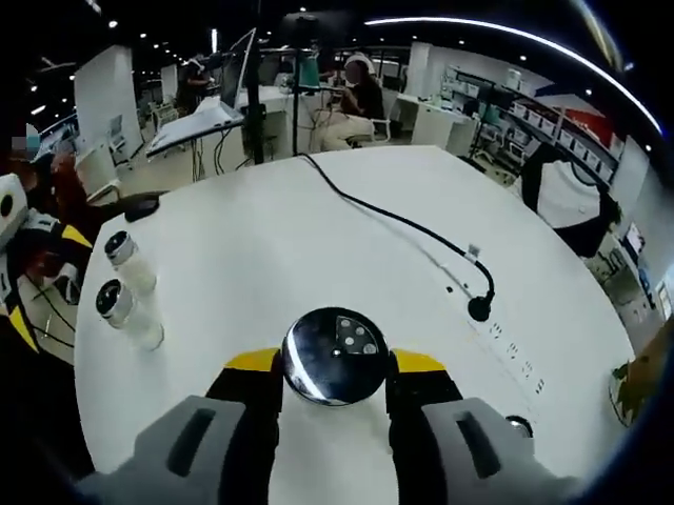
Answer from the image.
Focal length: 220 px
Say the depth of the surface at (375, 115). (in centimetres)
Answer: Roughly 180.9 cm.
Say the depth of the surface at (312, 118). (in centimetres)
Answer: Roughly 169.3 cm.
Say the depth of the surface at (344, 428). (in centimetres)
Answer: Roughly 15.9 cm.
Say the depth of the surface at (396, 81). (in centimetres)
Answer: Roughly 448.4 cm.
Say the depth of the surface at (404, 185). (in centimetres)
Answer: Roughly 48.7 cm.
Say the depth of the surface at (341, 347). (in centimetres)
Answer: Roughly 10.3 cm.
